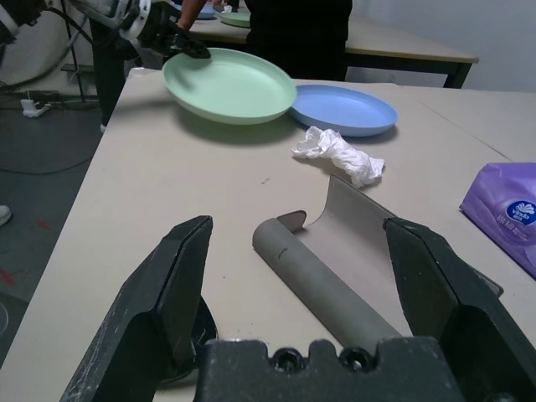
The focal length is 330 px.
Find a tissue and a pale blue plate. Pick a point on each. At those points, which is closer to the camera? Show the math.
Tissue: pixel (321, 144), depth ≈ 39.1 cm
Pale blue plate: pixel (354, 113), depth ≈ 56.5 cm
Comparison: 39.1 < 56.5
Answer: tissue
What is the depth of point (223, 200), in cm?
32.5
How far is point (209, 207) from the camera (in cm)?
31.4
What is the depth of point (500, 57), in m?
1.525
